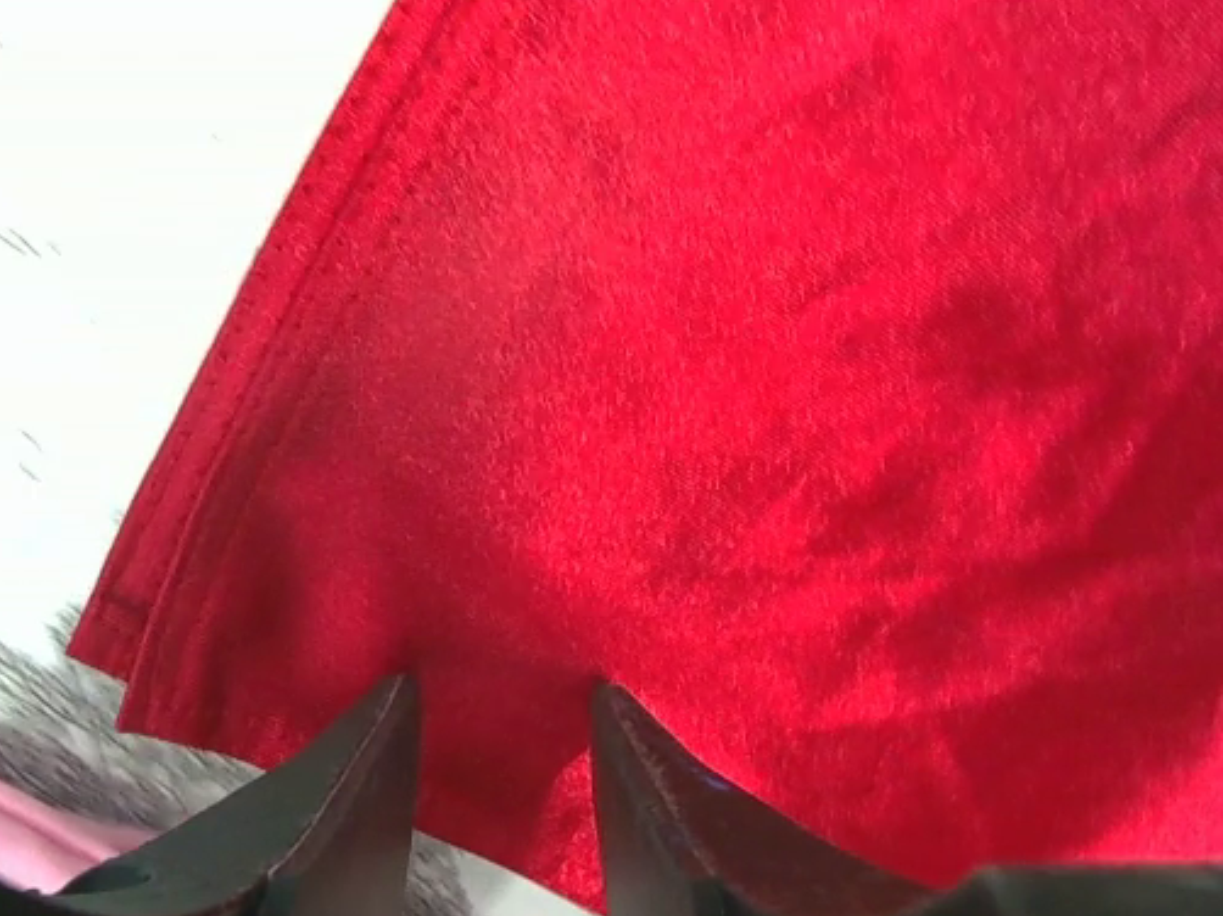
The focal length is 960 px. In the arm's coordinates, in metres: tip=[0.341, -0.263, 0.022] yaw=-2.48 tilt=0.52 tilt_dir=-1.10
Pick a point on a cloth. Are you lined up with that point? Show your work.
Cloth: at (802, 369)
Spot straight below the gripper: (499, 696)
Offset right in the image ~ 0.043 m
Offset up in the image ~ 0.050 m
Image right, in the arm's axes = (cos(yaw), sin(yaw)) = (cos(-2.48), sin(-2.48)) = (-0.789, -0.614)
Image up, in the arm's axes = (-sin(yaw), cos(yaw)) = (0.614, -0.789)
Move = offset right * image right + offset up * image up = 0.043 * (-0.789, -0.614) + 0.050 * (0.614, -0.789) = (-0.003, -0.066) m
Target = tip + move = (0.341, -0.263) + (-0.003, -0.066) = (0.338, -0.329) m
Distance to move = sqrt((-0.003)**2 + (-0.066)**2) = 0.066 m
Lined up (within 0.02 m)? 0.066 >= 0.02, so no
